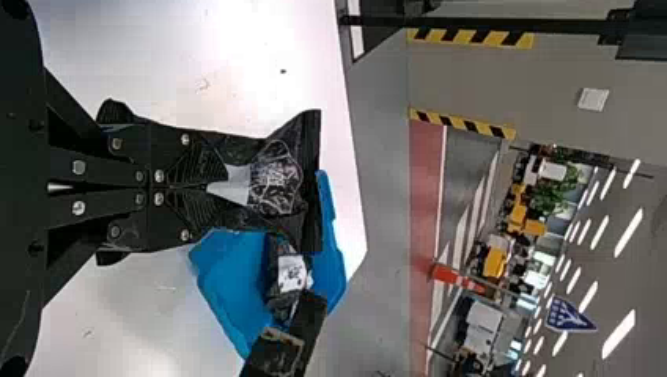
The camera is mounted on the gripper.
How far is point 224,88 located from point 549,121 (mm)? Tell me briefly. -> A string stretched from point 224,88 to point 549,121 would measure 2313 mm.
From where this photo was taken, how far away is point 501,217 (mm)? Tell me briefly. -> Point 501,217 appears at a camera distance of 9025 mm.
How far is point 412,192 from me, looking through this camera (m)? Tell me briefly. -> From the lens, point 412,192 is about 3.461 m away.
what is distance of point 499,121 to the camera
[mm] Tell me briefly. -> The distance between the lens and point 499,121 is 2333 mm.
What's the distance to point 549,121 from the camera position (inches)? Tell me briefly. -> The camera is separated from point 549,121 by 84.5 in.
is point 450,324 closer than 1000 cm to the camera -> Yes
